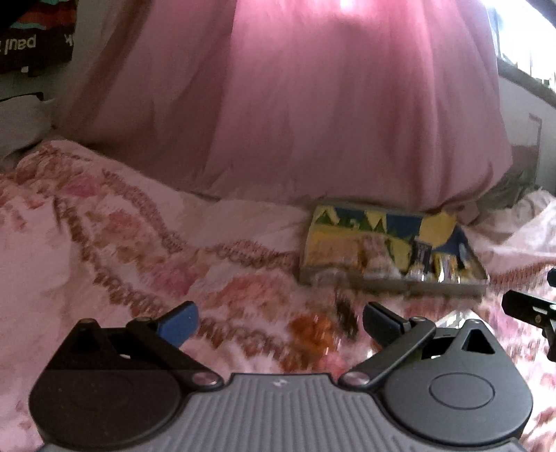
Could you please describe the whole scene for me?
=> A patterned pink and white cloth covers a surface, with a large plain pink fabric form rising at the back. An open, shallow box holding a few small items sits on the cloth, with some small orange, dark and pale items in front of it. Dark gripper parts fill the lower edge of the view, and another dark piece shows at the right.
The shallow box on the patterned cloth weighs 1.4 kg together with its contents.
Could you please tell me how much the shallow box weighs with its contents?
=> It weighs 1.4 kg with its contents.
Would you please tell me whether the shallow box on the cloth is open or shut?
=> It is open.
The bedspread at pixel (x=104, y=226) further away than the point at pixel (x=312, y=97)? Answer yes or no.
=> No.
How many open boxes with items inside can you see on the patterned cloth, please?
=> There is one.
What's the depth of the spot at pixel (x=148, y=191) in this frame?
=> 48.8 cm.
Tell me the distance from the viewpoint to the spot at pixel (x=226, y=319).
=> 34.5 cm.
